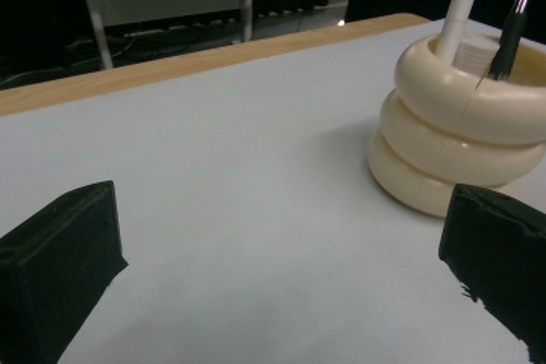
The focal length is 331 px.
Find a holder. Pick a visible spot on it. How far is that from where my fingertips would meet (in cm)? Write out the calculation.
Where the fingertips would meet: pixel (277, 204), depth ~ 11.4 cm
Holder: pixel (467, 128), depth ~ 18.2 cm
Ahead = object depth - fingertip depth = 18.2 - 11.4 = 6.8 cm
Right of the fingertips ~ 11.3 cm
Down from the fingertips ~ -3.8 cm
Straight-line distance = sqrt(ahead**2 + right**2 + down**2) = sqrt(6.8**2 + 11.3**2 + (-3.8)**2) = 13.7 cm
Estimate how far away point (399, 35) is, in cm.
49.8
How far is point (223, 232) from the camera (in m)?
0.219
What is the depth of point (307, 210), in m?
0.236
